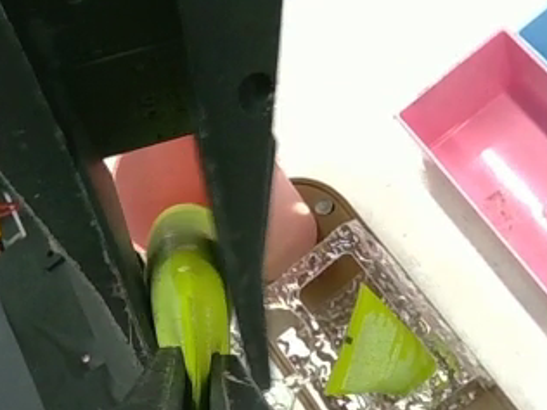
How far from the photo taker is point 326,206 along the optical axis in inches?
17.96

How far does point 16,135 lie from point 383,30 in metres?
0.410

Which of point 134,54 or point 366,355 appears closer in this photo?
point 134,54

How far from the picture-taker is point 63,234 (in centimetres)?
14.8

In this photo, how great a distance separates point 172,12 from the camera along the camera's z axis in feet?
0.467

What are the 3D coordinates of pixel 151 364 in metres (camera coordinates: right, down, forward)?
(-0.024, 0.031, 0.129)

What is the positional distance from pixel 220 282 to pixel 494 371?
0.982ft

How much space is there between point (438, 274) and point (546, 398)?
0.317 ft

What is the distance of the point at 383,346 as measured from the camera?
29.2cm

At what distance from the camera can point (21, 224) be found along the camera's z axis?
0.590m

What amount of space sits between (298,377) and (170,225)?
0.190 metres

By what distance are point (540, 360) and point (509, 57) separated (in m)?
0.176

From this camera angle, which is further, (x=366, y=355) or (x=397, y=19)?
(x=397, y=19)

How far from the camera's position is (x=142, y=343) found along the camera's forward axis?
16.4 centimetres

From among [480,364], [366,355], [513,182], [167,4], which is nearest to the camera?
[167,4]

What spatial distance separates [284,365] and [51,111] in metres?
0.245

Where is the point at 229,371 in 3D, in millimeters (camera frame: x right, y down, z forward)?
(-8, 31, 125)

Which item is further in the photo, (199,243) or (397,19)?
(397,19)

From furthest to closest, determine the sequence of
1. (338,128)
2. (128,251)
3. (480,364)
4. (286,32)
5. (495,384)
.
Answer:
(286,32) → (338,128) → (480,364) → (495,384) → (128,251)

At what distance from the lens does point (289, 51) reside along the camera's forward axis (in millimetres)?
534

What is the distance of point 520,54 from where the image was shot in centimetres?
39.9

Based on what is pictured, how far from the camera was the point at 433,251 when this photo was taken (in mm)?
447

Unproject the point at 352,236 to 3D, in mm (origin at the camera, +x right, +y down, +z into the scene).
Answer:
(40, 17, 357)
